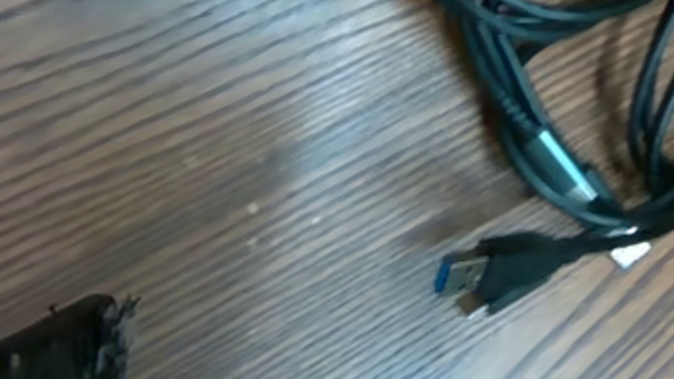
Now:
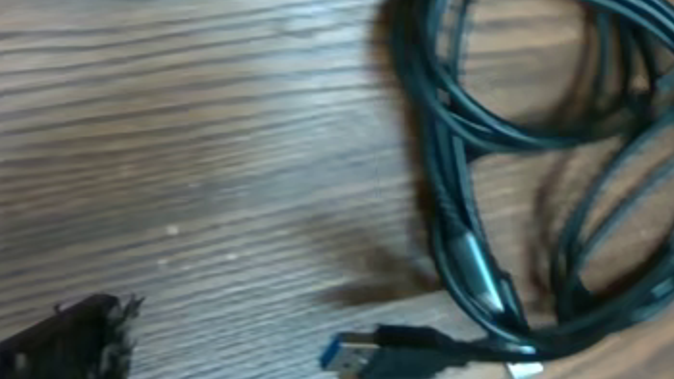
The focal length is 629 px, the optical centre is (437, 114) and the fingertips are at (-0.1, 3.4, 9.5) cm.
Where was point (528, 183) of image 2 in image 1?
[585, 70]
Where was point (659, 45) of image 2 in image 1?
out of view
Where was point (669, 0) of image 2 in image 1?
out of view
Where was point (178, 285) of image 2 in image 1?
[273, 260]
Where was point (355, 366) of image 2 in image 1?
[471, 285]
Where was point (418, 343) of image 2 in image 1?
[525, 248]
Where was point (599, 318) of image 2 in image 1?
out of view
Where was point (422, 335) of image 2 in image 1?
[526, 240]
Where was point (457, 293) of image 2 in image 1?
[547, 193]
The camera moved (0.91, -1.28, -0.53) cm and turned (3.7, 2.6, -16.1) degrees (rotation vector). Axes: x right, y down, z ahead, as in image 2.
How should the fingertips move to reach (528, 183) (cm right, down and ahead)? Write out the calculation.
Same point in image 1: (585, 70)
Lens distortion: small
Corrected for the turn = (585, 70) rotated by (-3.7, -2.6, 16.1) degrees = (556, 149)
Disparity in y = 149 - 183 = -34 px
Pixels from centre = 149 - 114 = 35 px
Depth = (focal length * move down - pixels from centre * move ahead) / disparity = (629 * (-1.28) - 35 * (-0.53)) / (-34) = (-805.12 - (-18.55)) / (-34) = -786.57 / (-34) = 23.1 cm
Right of the camera = (x - centre x) * depth / focal length = (528 - 437) * 23.1 / 629 = 3.3 cm
Down from the camera = (y - centre y) * depth / focal length = (183 - 114) * 23.1 / 629 = 2.5 cm
From the fingertips = (right, down, depth) - fingertips = (3.3, 2.5, 23.1) - (-0.1, 3.4, 9.5) = (3.4, -0.9, 13.6) cm
If I closed now, would that point be between the fingertips? no
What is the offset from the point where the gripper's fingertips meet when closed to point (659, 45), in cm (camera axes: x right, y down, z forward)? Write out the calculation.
Same point in image 1: out of view, so can't triangulate
Depth ≈ 23.2 cm
Right of the camera = (x - centre x) * depth / focal length = (659 - 437) * 23.2 / 629 = 8.2 cm
Down from the camera = (y - centre y) * depth / focal length = (45 - 114) * 23.2 / 629 = -2.5 cm
From the fingertips = (right, down, depth) - fingertips = (8.2, -2.5, 23.2) - (-0.1, 3.4, 9.5) = (8.3, -5.9, 13.7) cm
If I closed now, would that point be between the fingertips? no
